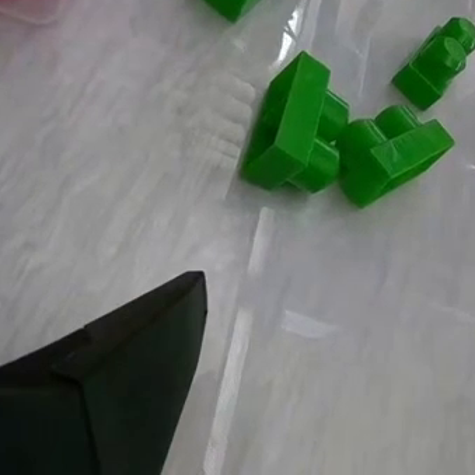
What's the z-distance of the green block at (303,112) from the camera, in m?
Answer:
0.210 metres
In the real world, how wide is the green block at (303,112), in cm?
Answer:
4.0 centimetres
